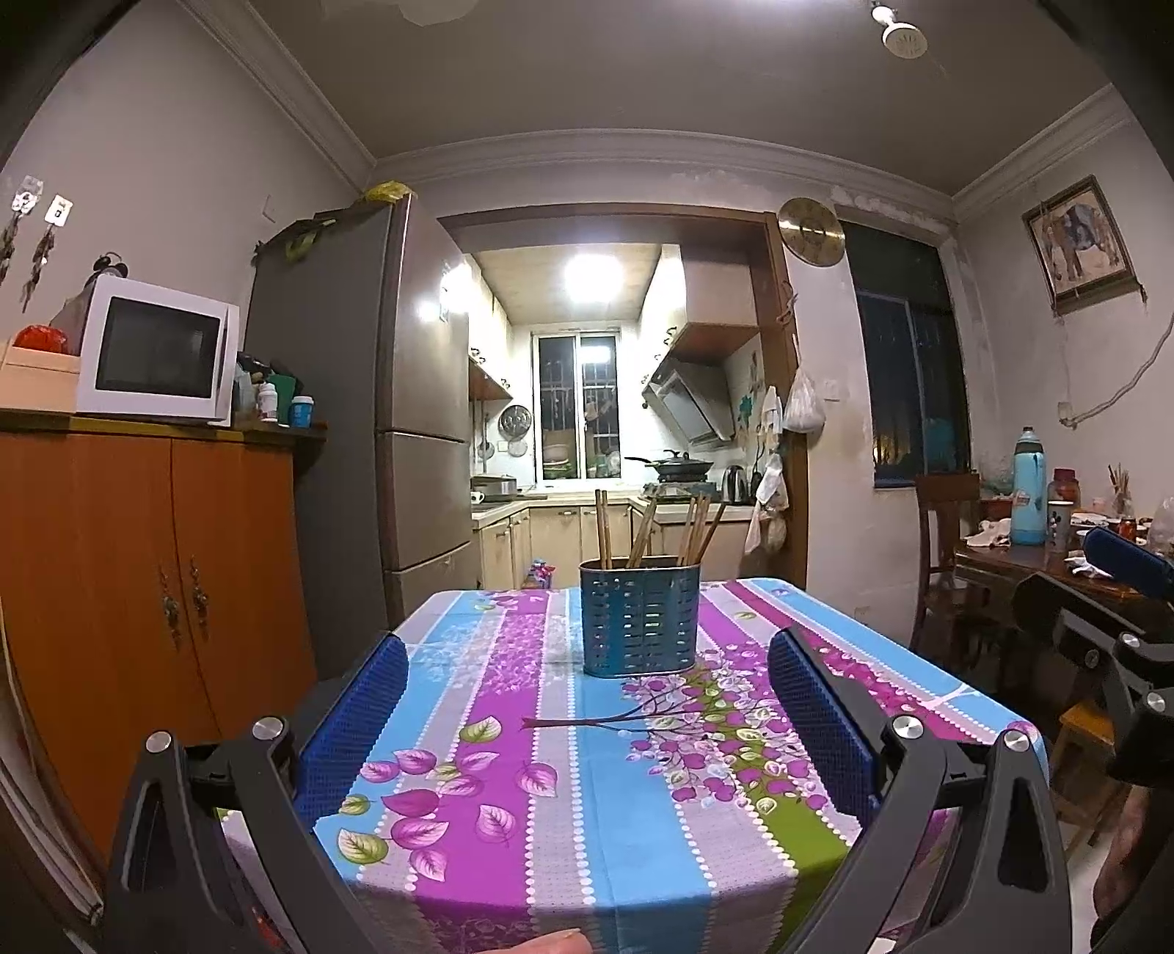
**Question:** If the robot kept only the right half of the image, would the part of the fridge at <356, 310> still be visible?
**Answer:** No

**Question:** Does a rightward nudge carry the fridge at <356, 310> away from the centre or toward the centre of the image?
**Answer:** Toward the centre

